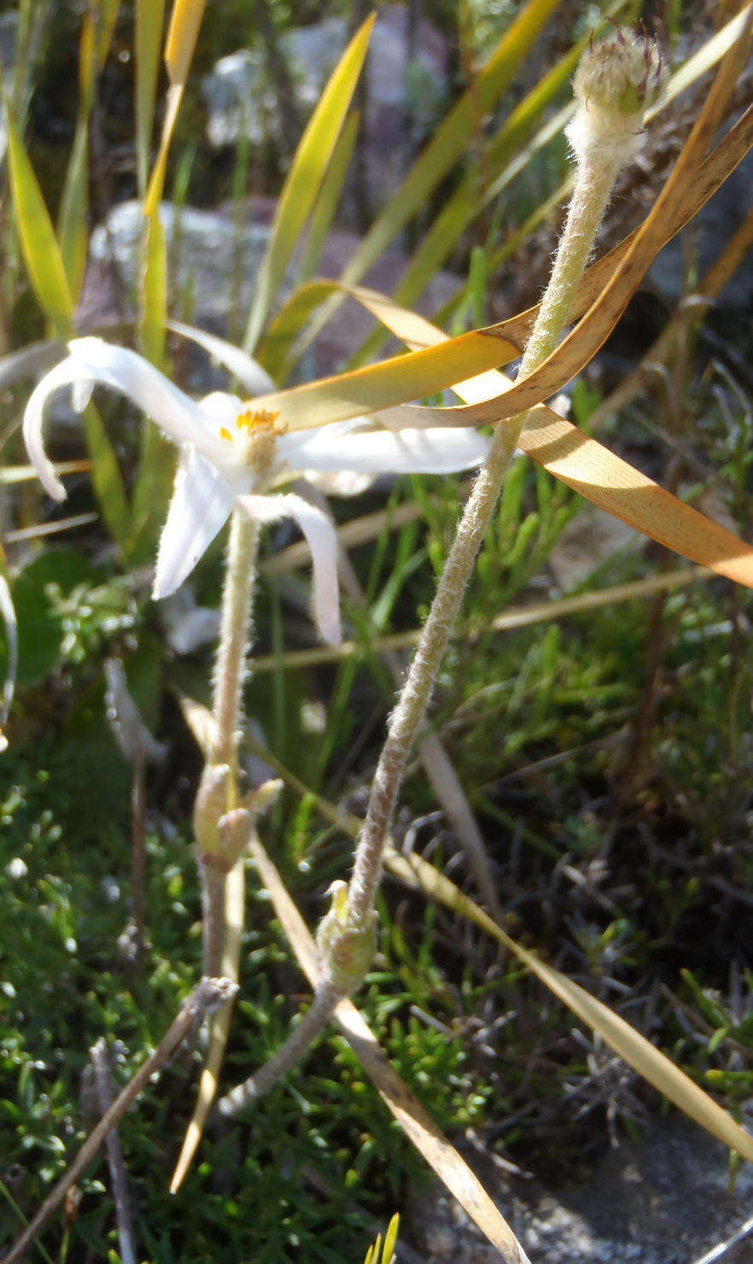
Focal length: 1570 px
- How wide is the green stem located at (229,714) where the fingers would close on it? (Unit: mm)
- Roughly 4 millimetres.
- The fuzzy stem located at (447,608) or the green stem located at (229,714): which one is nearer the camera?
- The fuzzy stem, it seems.
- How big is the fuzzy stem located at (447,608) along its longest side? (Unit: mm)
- I'd put the fuzzy stem located at (447,608) at 133 millimetres.
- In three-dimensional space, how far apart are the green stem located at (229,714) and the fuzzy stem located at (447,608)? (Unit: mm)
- Straight line: 56 millimetres.
